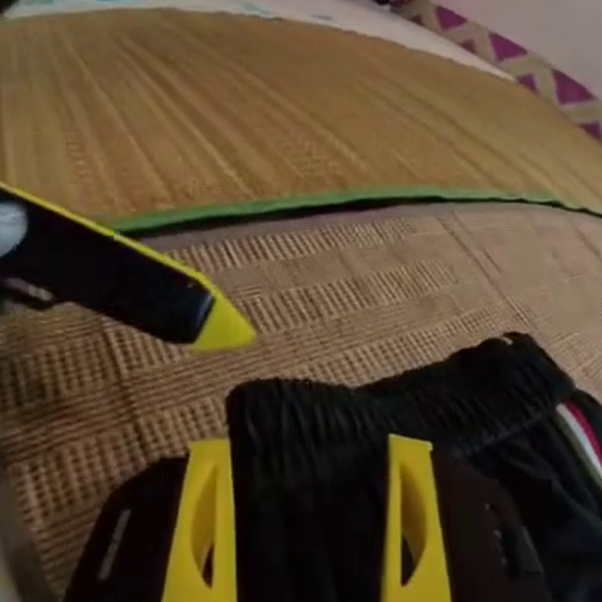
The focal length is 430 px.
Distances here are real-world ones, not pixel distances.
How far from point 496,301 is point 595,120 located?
190.2 cm

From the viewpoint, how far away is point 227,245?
37.3 cm

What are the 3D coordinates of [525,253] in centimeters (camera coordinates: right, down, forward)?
(29.7, -8.0, 54.6)

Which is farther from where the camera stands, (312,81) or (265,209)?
(312,81)

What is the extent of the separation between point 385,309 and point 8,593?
0.34m

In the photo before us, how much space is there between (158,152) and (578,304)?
53.9 cm

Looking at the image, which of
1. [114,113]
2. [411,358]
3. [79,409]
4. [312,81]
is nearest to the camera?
[79,409]

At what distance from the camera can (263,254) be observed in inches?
14.83

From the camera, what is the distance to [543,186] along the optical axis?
2.590ft

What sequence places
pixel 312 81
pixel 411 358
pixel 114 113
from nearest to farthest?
1. pixel 411 358
2. pixel 114 113
3. pixel 312 81

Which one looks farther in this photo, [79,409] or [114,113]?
[114,113]

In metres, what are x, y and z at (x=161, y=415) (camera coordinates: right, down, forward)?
(-0.085, 0.066, 0.246)

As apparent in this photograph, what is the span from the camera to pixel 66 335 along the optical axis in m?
0.27

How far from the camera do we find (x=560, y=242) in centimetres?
62.4

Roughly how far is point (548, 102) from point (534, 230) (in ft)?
5.59

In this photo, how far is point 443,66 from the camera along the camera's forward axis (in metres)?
1.39

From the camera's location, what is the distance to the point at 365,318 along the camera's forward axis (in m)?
0.35

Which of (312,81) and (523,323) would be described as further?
(312,81)

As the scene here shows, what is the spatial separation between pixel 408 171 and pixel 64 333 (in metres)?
0.48

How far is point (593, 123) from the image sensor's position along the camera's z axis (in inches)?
66.80

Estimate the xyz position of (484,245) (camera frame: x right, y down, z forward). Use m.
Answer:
(0.223, -0.078, 0.516)

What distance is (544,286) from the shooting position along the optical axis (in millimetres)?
503

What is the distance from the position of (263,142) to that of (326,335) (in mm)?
312
